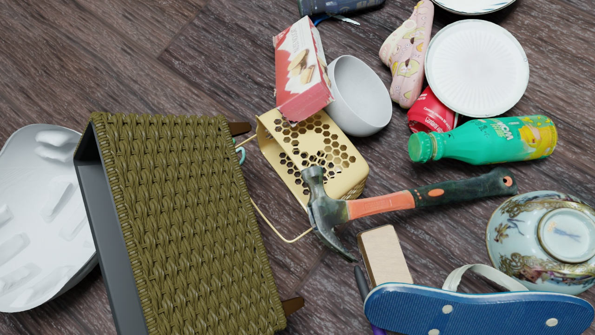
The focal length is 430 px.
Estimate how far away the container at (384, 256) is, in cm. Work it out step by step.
Edge pixels: (375, 227), (392, 282)
Real size ≈ 8.4 cm
Size in pixels = √((392 − 375)² + (282 − 227)²) = 58 px
Depth = focal length × real size / size in pixels = 430 × 8.4 / 58 = 62.3 cm
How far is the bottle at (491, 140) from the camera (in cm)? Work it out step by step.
Edge pixels: (407, 147), (557, 136)
Real size ≈ 22.2 cm
Size in pixels = √((557 − 407)² + (147 − 136)²) = 150 px
Depth = focal length × real size / size in pixels = 430 × 22.2 / 150 = 63.6 cm
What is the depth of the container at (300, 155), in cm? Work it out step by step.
Edge pixels: (264, 113), (354, 199)
Real size ≈ 19.3 cm
Size in pixels = √((354 − 264)² + (199 − 113)²) = 124 px
Depth = focal length × real size / size in pixels = 430 × 19.3 / 124 = 66.9 cm
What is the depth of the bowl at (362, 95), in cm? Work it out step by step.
Edge pixels: (352, 55), (352, 136)
Real size ≈ 13.0 cm
Size in pixels = 136 − 55 = 81 px
Depth = focal length × real size / size in pixels = 430 × 13.0 / 81 = 69.0 cm
